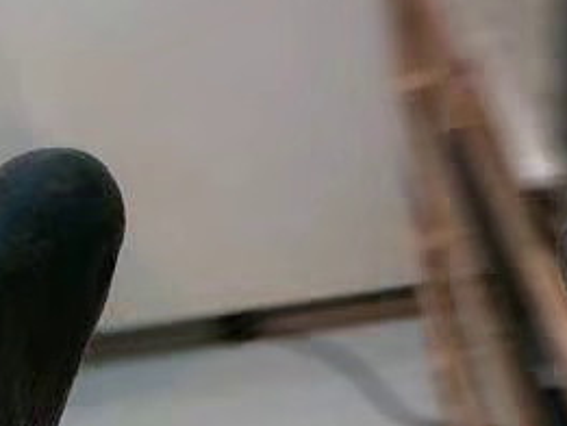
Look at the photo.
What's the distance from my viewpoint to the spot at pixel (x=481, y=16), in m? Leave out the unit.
0.306
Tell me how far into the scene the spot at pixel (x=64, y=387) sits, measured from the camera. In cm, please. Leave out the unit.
9.0
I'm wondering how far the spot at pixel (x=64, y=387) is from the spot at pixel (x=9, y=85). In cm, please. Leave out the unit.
75.5
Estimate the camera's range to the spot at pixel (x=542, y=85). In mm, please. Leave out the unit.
246
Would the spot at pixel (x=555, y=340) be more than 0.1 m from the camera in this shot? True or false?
True.
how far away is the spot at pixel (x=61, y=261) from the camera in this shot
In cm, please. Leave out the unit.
8.6
